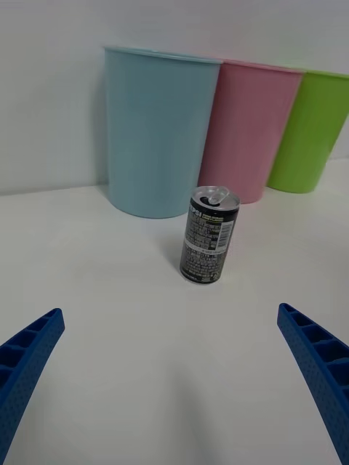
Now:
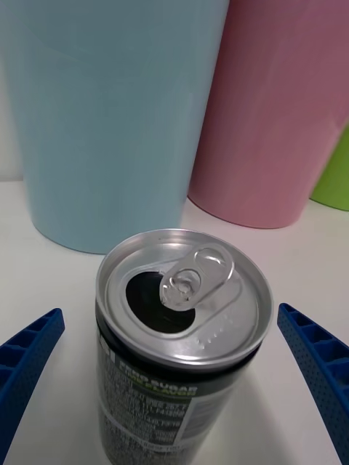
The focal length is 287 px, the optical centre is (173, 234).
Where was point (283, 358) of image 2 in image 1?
[254, 252]
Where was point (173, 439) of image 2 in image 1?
[215, 246]
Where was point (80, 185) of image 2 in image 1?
[152, 180]
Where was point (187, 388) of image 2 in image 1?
[220, 218]
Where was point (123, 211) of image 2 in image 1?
[171, 193]
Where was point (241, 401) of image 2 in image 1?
[236, 264]
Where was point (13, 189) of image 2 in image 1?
[95, 189]
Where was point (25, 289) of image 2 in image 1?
[128, 232]
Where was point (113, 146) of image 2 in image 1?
[169, 160]
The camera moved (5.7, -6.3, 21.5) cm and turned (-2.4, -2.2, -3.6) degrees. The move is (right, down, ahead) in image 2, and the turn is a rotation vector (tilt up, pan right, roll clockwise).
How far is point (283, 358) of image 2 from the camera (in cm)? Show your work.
In image 1: (254, 252)
Lens distortion: small
With the camera's turn undone = (254, 252) rotated by (2.4, 2.2, 3.6) degrees = (265, 246)
Shift in y = 246 - 358 = -112 px
Pixels from centre = 246 - 234 = 12 px
Depth = (focal length · move down - pixels from centre · move ahead) / shift = (287 · (-6.3) - 12 · 21.5) / (-112) = (-1808.1 - 258) / (-112) = -2066.1 / (-112) = 18.4 cm
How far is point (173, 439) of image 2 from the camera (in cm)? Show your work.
In image 1: (215, 246)
Lens distortion: too large to triangulate
Depth ≈ 9.3 cm
